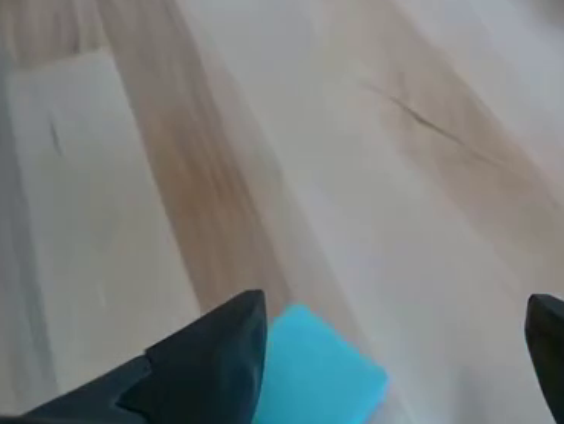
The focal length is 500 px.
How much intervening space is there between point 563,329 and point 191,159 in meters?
0.145

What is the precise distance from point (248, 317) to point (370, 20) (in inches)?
7.15

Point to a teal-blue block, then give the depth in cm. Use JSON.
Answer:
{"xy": [321, 394], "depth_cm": 12.5}

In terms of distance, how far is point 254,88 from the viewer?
0.696ft

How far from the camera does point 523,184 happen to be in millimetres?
172

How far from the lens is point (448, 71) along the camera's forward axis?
20.8 cm

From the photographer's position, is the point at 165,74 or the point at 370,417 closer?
the point at 370,417

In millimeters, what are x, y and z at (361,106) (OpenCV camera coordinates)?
(33, -43, 201)

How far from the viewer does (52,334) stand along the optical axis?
0.161 metres

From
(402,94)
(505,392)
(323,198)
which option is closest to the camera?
(505,392)

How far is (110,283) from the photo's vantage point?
0.168 metres

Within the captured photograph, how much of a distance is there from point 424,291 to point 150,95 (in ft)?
0.449

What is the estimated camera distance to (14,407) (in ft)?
0.491

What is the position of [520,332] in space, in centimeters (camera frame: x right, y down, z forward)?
(7.3, 3.7, 14.3)

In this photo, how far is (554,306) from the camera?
90 mm

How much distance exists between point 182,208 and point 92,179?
0.037 meters

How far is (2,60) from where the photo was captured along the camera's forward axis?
0.773 ft

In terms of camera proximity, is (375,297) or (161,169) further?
(161,169)
